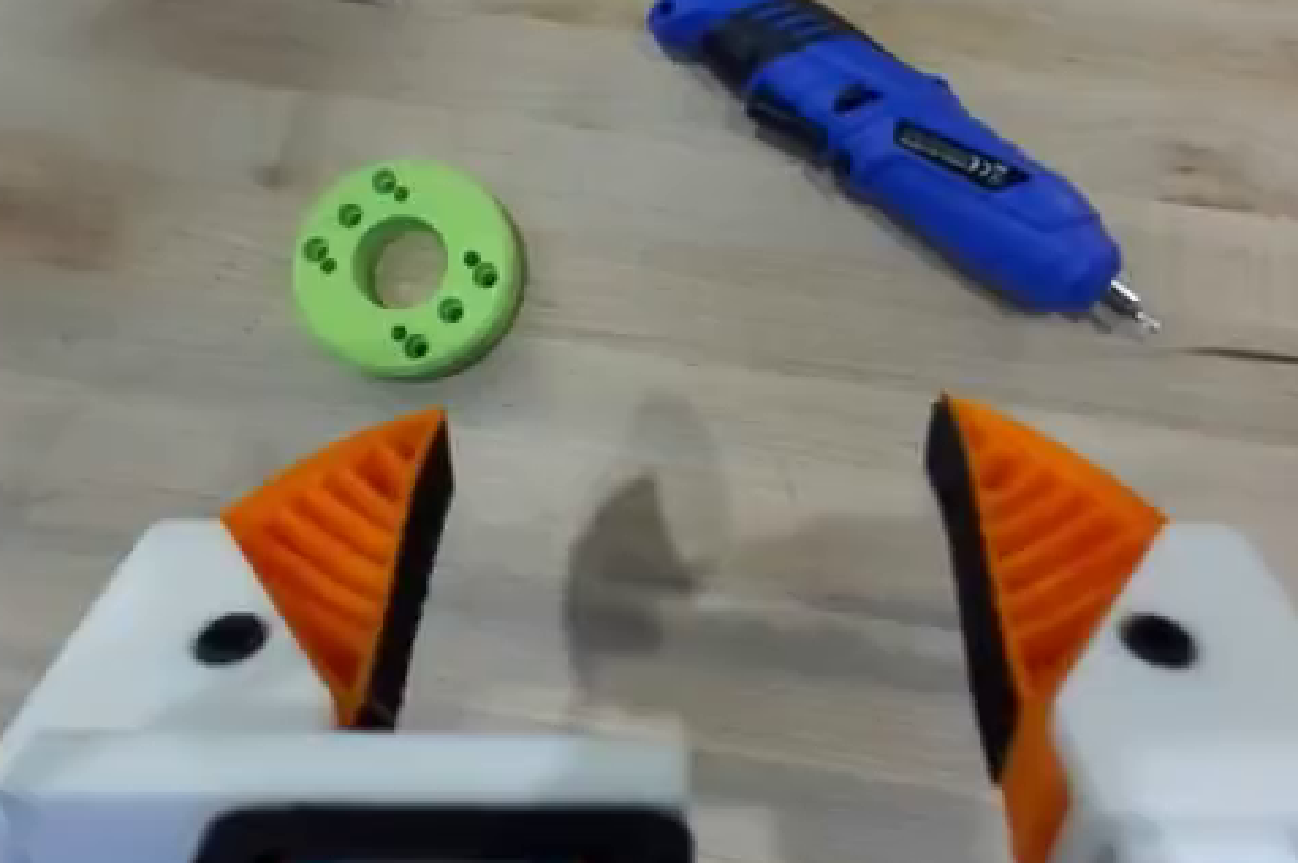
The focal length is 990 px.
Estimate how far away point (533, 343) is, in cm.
40.3
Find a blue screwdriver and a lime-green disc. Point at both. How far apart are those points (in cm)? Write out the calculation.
Blue screwdriver: at (867, 115), depth ~ 37.3 cm
Lime-green disc: at (427, 337), depth ~ 38.4 cm
Gap across the image ~ 18.7 cm
Depth gap = 38.4 - 37.3 = 1.1 cm
Total distance = sqrt(gap across the image**2 + depth gap**2) = sqrt(18.7**2 + 1.1**2) = 18.7 cm
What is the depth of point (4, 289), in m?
0.417
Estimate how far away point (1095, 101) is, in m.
0.410
